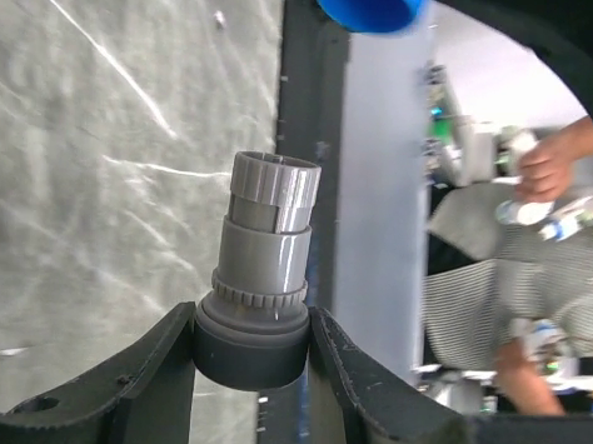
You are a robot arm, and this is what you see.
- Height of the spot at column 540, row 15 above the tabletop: 6.3 in
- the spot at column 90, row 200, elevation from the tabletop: 0.0 in
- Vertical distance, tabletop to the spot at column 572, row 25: 6.6 in
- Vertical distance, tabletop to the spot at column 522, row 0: 6.1 in
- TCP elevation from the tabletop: 3.4 in
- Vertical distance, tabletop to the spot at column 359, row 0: 4.6 in
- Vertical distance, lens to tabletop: 6.3 in
